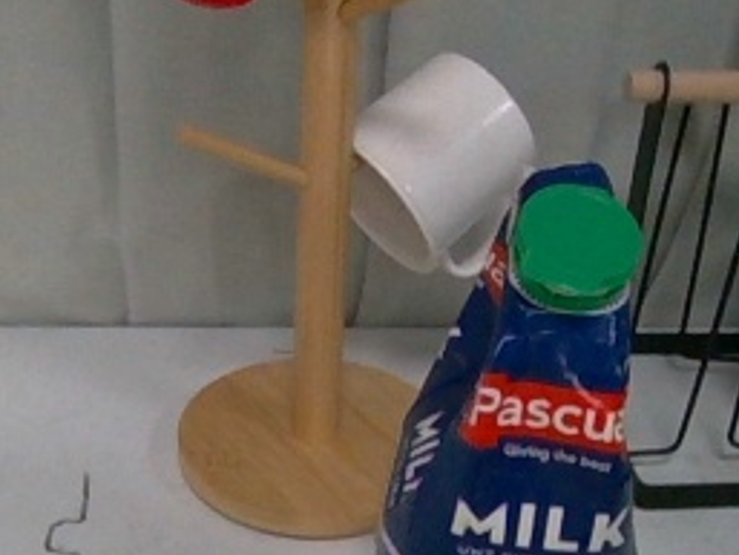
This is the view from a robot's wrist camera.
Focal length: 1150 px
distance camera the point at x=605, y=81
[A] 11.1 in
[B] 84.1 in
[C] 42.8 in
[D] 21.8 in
[D] 21.8 in
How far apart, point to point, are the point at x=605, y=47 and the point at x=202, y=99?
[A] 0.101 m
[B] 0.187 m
[B] 0.187 m
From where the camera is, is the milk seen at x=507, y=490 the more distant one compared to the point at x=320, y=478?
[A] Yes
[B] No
[B] No
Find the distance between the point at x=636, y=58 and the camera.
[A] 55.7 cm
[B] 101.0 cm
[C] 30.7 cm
[A] 55.7 cm
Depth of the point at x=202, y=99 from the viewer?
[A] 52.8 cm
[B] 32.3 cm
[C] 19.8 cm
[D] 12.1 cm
[A] 52.8 cm
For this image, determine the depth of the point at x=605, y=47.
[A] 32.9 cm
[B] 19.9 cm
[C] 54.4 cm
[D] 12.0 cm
[C] 54.4 cm
